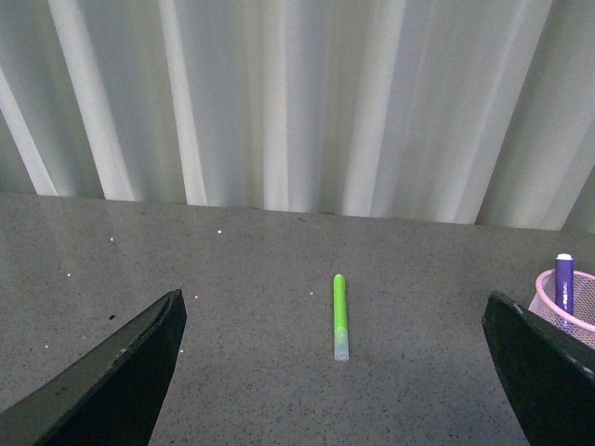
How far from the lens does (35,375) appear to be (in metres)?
0.37

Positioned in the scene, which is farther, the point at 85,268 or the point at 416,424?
the point at 85,268

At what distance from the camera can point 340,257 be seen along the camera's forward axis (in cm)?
56.5

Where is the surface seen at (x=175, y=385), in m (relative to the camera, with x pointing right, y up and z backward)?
(-0.122, -0.157, -0.370)

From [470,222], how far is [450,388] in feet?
1.25

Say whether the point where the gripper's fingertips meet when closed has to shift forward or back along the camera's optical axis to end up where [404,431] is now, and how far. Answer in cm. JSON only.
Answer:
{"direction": "forward", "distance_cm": 23.5}

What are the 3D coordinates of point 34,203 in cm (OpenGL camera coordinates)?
(-48.4, 4.7, -67.8)

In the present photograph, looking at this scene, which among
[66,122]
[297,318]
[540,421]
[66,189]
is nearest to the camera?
[540,421]

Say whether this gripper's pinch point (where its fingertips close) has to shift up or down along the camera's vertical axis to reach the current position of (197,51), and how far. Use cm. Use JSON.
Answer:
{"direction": "up", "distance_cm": 27.5}

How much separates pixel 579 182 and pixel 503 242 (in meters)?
0.17

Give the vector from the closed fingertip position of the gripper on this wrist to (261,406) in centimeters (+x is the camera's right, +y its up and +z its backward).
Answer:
(-4.3, -14.9, -25.2)

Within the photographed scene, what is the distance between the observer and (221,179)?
0.66 meters

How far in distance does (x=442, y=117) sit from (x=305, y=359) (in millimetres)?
444

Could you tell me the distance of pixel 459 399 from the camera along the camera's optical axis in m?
0.37

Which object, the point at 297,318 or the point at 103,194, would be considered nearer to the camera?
the point at 297,318

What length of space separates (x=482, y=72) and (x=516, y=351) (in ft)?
1.84

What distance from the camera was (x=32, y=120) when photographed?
2.000 ft

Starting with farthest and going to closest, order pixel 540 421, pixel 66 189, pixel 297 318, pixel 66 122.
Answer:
1. pixel 66 189
2. pixel 66 122
3. pixel 297 318
4. pixel 540 421

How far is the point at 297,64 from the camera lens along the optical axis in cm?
53.2

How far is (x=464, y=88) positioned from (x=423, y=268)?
0.28 metres

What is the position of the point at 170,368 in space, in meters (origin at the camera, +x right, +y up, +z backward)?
(-0.031, -0.035, -0.091)

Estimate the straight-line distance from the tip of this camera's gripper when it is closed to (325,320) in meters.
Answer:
0.36

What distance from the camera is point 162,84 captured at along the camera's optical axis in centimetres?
58.4

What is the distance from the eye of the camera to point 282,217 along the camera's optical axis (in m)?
0.66

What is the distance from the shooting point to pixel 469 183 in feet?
2.04

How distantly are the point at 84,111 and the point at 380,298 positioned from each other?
1.777 ft
